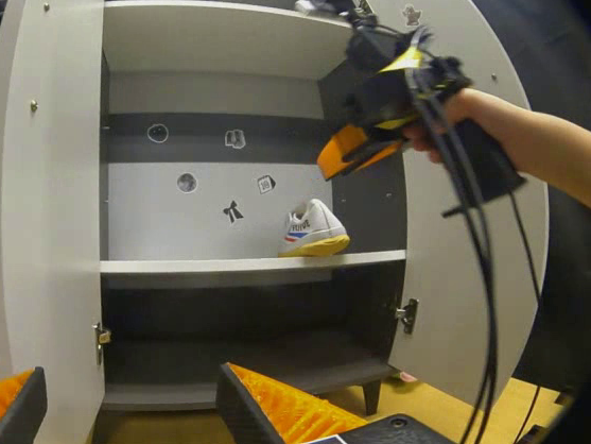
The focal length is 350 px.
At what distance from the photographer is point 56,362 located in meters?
0.18

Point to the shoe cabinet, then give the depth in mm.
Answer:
(248, 157), 724 mm

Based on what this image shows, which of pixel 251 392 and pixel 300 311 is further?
pixel 300 311

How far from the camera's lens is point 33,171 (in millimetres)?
159

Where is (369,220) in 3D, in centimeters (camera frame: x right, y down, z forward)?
(15.1, -0.4, 66.9)

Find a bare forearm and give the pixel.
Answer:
[567,157]

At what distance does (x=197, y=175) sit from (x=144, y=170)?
0.11m

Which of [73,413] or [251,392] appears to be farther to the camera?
[73,413]

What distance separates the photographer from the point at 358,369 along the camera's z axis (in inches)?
20.35

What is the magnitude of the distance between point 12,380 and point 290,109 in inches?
30.63

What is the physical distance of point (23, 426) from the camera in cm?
7.3

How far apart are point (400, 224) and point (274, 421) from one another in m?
0.51

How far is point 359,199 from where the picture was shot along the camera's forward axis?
27.61 inches

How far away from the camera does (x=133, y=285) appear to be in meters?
0.59

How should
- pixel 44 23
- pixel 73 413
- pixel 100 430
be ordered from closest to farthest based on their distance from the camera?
pixel 44 23, pixel 73 413, pixel 100 430

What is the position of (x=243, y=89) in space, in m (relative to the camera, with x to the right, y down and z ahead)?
(-0.094, -0.336, 0.716)

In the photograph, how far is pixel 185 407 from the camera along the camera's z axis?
0.37m

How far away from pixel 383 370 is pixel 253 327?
1.043ft

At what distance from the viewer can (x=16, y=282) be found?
0.13 m
